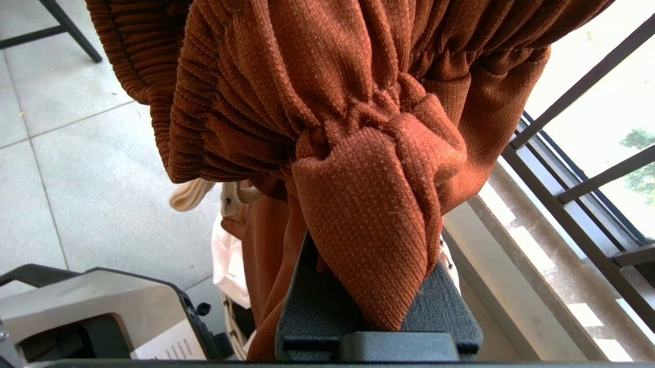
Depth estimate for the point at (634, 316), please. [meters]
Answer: roughly 0.541 meters
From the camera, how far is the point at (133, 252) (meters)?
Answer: roughly 0.855 meters
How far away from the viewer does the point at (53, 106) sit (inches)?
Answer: roughly 41.9 inches
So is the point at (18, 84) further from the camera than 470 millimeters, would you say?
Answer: yes
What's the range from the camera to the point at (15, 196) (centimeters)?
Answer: roughly 91.2 centimeters
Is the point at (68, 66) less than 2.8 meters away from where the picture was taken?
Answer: yes
